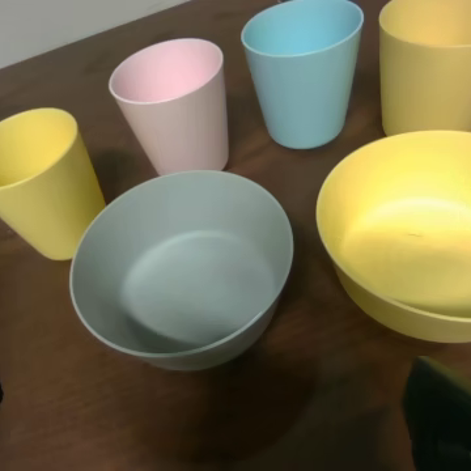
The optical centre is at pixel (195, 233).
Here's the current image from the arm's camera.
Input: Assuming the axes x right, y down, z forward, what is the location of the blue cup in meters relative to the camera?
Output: (0.076, -0.143, 0.301)
